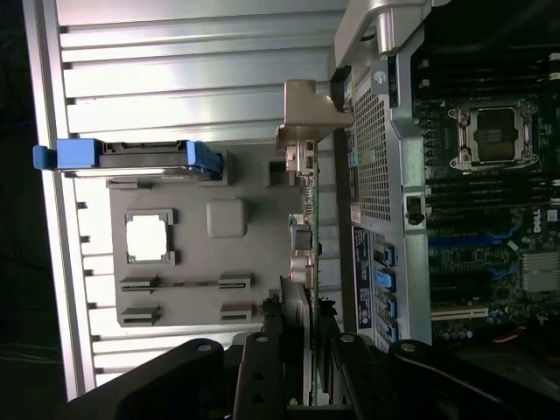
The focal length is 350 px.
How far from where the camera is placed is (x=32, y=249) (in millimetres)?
1265

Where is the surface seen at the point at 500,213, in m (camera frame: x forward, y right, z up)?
(0.388, 0.252, 0.001)

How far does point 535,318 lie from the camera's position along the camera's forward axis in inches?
15.63

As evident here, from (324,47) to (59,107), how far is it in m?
0.311

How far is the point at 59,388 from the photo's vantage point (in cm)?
128.7

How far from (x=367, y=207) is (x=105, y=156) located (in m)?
0.224

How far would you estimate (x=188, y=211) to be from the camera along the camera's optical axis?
0.395 metres

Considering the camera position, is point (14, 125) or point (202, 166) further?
point (14, 125)

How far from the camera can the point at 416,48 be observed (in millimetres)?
245

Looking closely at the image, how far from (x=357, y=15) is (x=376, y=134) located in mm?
90

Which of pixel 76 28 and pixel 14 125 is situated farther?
pixel 14 125

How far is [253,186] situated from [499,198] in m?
0.279

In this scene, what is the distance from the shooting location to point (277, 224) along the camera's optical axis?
0.399m

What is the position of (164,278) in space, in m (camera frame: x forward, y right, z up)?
(0.398, -0.132, -0.074)

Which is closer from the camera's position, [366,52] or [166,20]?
[366,52]

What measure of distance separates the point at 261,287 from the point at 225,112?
20.7 centimetres

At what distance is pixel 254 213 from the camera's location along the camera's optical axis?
0.398m

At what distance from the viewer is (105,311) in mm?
407

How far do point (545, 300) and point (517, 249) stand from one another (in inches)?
2.78

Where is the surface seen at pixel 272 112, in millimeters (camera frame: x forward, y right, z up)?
(397, -7, 117)

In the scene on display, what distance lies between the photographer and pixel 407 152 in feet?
0.764

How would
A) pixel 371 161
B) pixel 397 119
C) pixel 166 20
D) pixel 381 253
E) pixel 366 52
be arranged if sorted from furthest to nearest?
pixel 166 20
pixel 381 253
pixel 366 52
pixel 371 161
pixel 397 119

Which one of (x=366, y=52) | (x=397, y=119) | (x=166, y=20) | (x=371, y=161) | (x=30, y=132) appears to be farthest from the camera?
(x=30, y=132)
